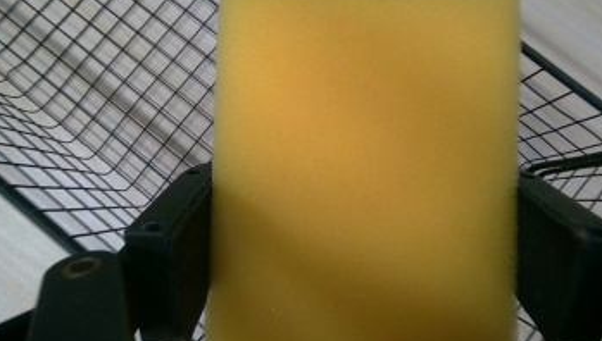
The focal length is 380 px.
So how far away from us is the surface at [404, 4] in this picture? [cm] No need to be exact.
~8 cm.
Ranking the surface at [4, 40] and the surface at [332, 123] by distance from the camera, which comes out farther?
The surface at [4, 40].
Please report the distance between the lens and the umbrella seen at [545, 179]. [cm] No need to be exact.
I don't see any umbrella in this image.
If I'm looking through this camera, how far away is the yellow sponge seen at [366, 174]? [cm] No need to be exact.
~8 cm.
